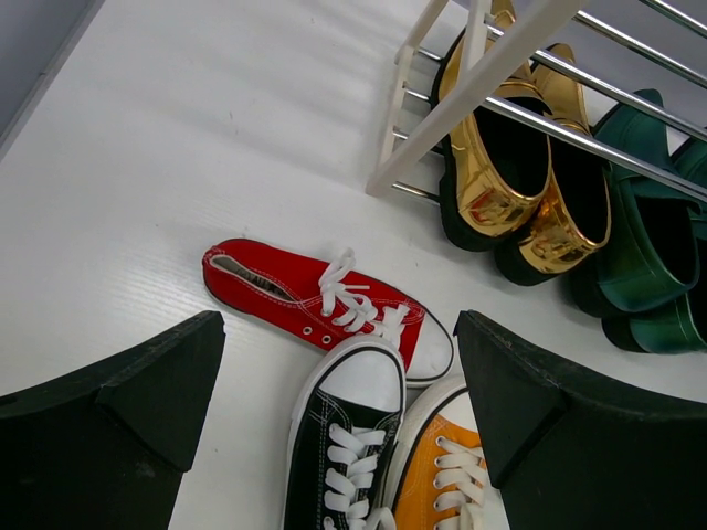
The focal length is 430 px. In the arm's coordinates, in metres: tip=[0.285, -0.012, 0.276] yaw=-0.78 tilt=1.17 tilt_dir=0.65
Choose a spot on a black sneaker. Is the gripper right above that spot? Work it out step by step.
Black sneaker: at (347, 416)
Spot straight below the gripper: (258, 360)
Error right in the picture ≈ 0.065 m
Error up in the picture ≈ -0.047 m
Picture right, in the arm's axes = (cos(yaw), sin(yaw)) = (cos(-0.78), sin(-0.78)) = (0.711, -0.703)
Picture up, in the arm's axes = (-sin(yaw), cos(yaw)) = (0.703, 0.711)
Move = error right · picture right + error up · picture up = 0.065 · (0.711, -0.703) + (-0.047) · (0.703, 0.711) = (0.013, -0.079) m
Target = tip + move = (0.285, -0.012) + (0.013, -0.079) = (0.298, -0.091) m
Length of the move = √(0.013² + (-0.079)²) = 0.080 m
Lined up (within 0.02 m)? 0.080 ≥ 0.02, so no
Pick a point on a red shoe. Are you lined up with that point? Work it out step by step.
Red shoe: at (301, 293)
Spot straight below the gripper: (258, 360)
Error right in the picture ≈ 0.026 m
Error up in the picture ≈ 0.053 m
Picture right, in the arm's axes = (cos(yaw), sin(yaw)) = (cos(-0.78), sin(-0.78)) = (0.711, -0.703)
Picture up, in the arm's axes = (-sin(yaw), cos(yaw)) = (0.703, 0.711)
Move = error right · picture right + error up · picture up = 0.026 · (0.711, -0.703) + 0.053 · (0.703, 0.711) = (0.056, 0.019) m
Target = tip + move = (0.285, -0.012) + (0.056, 0.019) = (0.341, 0.007) m
Length of the move = √(0.056² + 0.019²) = 0.059 m
Lined up (within 0.02 m)? 0.059 ≥ 0.02, so no
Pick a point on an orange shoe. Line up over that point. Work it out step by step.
Orange shoe: at (435, 479)
Spot straight below the gripper: (258, 360)
Error right in the picture ≈ 0.147 m
Error up in the picture ≈ -0.100 m
Picture right, in the arm's axes = (cos(yaw), sin(yaw)) = (cos(-0.78), sin(-0.78)) = (0.711, -0.703)
Picture up, in the arm's axes = (-sin(yaw), cos(yaw)) = (0.703, 0.711)
Move = error right · picture right + error up · picture up = 0.147 · (0.711, -0.703) + (-0.100) · (0.703, 0.711) = (0.034, -0.174) m
Target = tip + move = (0.285, -0.012) + (0.034, -0.174) = (0.319, -0.186) m
Length of the move = √(0.034² + (-0.174)²) = 0.177 m
Lined up to begin with (within 0.02 m)? 0.177 ≥ 0.02, so no
